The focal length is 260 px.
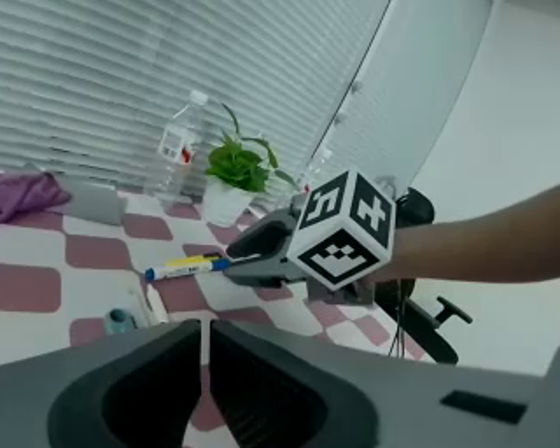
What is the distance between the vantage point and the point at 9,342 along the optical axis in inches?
5.56

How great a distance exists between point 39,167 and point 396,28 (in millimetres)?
1089

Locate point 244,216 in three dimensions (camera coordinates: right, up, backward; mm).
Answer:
(-87, 19, -654)

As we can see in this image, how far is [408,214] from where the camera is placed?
1.548 meters

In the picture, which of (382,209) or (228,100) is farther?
(228,100)

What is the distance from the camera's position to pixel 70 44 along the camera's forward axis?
0.266 m

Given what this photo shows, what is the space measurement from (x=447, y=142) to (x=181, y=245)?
5.796ft

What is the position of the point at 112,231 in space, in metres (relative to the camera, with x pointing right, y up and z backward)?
(-0.244, -0.017, -0.338)

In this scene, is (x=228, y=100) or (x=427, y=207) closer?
(x=228, y=100)

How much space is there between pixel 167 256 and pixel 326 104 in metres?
0.636

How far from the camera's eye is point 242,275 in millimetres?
312

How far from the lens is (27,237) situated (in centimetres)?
22.8

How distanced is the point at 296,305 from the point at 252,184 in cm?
23.3

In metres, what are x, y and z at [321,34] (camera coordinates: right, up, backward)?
(0.129, 0.471, -0.586)

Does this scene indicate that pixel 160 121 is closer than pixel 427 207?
Yes

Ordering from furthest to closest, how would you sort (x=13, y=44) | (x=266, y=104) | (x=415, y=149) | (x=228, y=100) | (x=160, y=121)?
(x=415, y=149) → (x=266, y=104) → (x=228, y=100) → (x=160, y=121) → (x=13, y=44)

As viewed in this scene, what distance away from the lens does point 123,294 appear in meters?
0.266

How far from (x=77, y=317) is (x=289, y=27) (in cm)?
66.8

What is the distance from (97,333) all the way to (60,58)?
411 mm

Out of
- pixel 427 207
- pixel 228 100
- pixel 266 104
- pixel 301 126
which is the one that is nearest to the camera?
pixel 228 100

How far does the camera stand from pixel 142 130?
438mm

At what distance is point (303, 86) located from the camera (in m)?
0.651

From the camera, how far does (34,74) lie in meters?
0.251
